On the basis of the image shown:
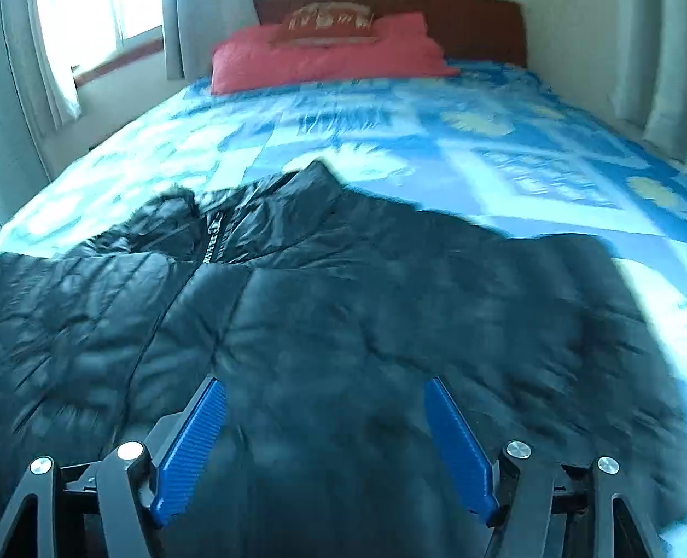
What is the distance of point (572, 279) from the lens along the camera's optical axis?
169 mm

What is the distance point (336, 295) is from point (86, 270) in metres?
0.199

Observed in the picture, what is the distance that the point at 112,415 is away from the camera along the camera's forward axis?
4.79 inches

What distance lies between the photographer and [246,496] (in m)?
0.098

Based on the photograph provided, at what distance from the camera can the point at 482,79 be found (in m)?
0.860

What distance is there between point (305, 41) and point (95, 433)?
3.615 feet

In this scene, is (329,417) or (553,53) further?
(553,53)

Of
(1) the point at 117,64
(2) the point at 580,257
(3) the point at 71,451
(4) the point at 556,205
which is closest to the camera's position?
(3) the point at 71,451

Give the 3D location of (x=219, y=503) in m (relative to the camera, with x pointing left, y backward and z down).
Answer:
(0.044, -0.095, 0.080)

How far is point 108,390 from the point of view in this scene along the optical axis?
0.132m

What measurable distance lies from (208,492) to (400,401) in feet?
0.270

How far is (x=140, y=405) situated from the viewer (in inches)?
5.02

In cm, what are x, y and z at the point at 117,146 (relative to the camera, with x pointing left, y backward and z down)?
(52.4, -61.4, -32.0)

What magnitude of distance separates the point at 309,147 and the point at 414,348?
344 mm

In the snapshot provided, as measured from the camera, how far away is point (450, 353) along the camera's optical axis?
5.58 inches

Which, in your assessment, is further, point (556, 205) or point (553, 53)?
point (553, 53)

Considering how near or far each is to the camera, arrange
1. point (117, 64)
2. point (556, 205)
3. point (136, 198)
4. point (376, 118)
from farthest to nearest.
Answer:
point (117, 64) → point (376, 118) → point (136, 198) → point (556, 205)

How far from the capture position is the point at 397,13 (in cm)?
98.1

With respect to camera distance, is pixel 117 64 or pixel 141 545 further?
pixel 117 64

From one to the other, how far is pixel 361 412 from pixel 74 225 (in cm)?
43.5

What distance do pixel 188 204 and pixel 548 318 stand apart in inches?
11.14

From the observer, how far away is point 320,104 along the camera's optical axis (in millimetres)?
607

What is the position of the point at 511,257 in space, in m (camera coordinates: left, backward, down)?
(-0.104, -0.189, -0.014)
